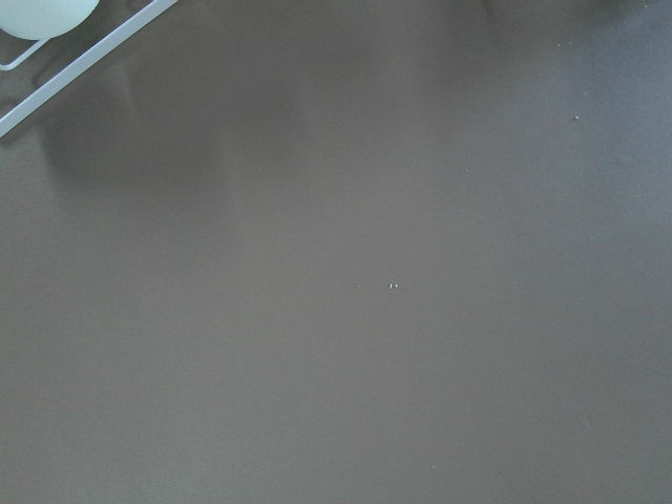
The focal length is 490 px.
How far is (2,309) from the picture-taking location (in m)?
0.348

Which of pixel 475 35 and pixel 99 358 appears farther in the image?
pixel 475 35

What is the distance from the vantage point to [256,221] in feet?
1.168

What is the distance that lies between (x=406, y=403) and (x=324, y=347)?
7.1cm

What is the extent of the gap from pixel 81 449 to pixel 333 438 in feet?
0.581

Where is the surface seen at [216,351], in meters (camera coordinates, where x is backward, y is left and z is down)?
(-0.349, 0.085, 0.069)

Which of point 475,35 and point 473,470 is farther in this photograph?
point 475,35

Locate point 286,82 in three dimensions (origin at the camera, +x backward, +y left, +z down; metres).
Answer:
(-0.363, 0.037, -0.128)

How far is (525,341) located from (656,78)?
0.228m

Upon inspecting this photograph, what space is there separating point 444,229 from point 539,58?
0.497ft

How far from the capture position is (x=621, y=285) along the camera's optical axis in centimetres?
36.1

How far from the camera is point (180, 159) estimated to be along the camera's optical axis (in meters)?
0.359

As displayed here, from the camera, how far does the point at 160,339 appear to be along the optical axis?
34.9 cm

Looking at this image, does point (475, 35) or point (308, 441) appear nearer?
point (308, 441)

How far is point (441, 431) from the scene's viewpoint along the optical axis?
0.349 metres

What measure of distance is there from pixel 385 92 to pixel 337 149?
0.056m

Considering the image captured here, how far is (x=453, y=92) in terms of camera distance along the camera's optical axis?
14.43 inches

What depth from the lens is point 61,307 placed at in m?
0.349

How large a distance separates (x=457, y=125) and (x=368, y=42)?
3.61 inches

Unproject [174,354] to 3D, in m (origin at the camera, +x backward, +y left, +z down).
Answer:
(-0.348, 0.115, 0.071)

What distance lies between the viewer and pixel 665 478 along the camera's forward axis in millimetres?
353
